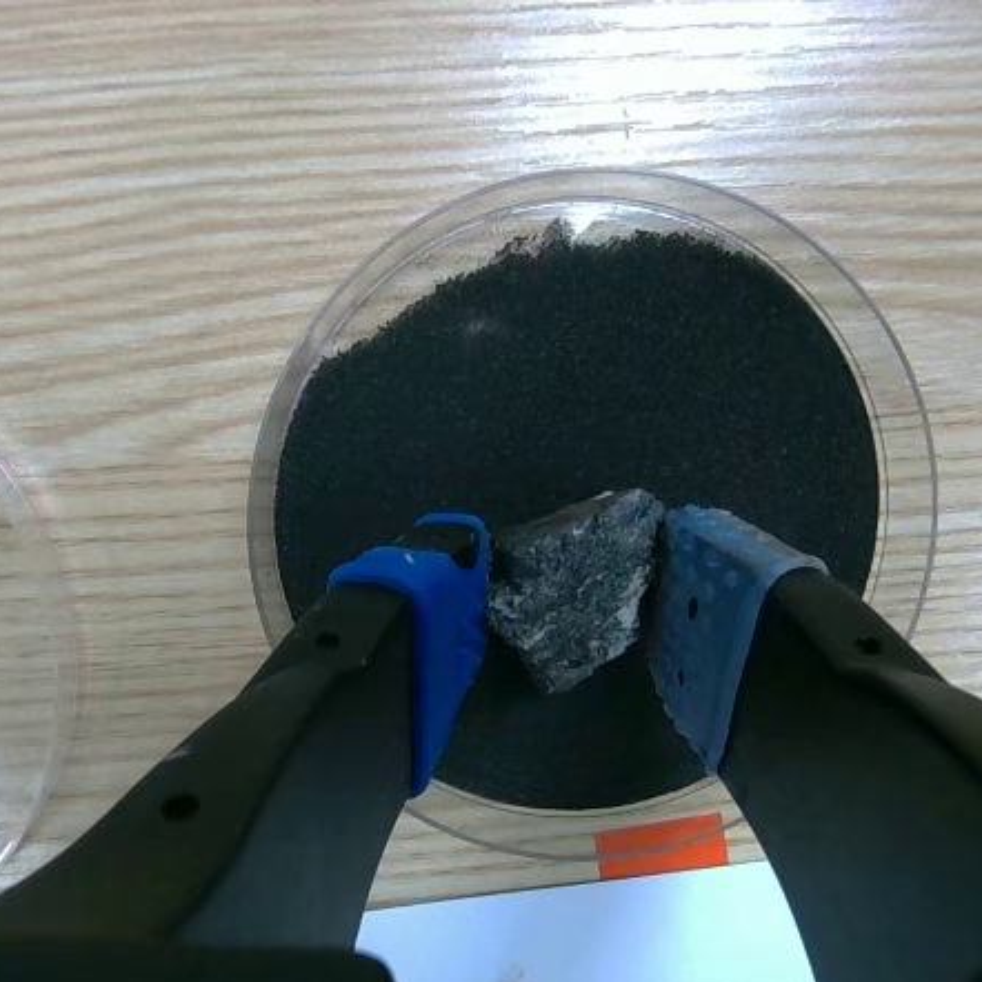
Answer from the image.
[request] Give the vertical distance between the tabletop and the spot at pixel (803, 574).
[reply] around 1.7 cm
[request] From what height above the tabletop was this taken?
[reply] around 12.2 cm
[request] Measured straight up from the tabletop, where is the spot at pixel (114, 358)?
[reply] around 0.0 cm
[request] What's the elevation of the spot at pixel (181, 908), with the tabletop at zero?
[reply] around 6.3 cm
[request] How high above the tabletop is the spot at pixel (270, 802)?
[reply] around 5.0 cm
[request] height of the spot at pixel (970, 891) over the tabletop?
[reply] around 5.8 cm
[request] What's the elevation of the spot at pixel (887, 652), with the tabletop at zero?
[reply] around 3.4 cm
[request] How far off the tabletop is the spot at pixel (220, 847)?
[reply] around 5.6 cm
